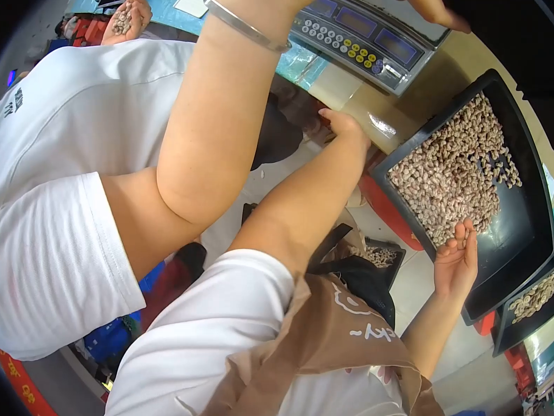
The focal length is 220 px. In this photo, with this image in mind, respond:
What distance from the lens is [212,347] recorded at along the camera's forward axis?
0.115 meters

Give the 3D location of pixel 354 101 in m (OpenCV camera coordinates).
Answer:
(0.137, -0.197, 0.342)

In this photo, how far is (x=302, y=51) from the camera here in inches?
13.22

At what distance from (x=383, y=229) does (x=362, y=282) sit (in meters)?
0.833

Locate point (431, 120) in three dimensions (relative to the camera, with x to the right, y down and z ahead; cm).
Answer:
(22.0, -13.1, 23.6)

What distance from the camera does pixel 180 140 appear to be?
0.123m

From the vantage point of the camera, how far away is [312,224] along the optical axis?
0.238 m

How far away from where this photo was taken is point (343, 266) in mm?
368

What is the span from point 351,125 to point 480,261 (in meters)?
0.427

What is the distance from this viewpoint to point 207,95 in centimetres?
9.9

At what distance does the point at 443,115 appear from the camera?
0.224 m

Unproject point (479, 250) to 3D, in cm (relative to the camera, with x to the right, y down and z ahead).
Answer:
(45.2, 9.1, 31.4)

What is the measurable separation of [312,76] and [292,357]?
1.404ft

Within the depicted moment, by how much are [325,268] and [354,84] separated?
34.2 centimetres

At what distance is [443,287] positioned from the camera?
238mm

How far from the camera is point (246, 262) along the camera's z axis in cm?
18.0

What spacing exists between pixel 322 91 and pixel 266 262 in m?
0.329
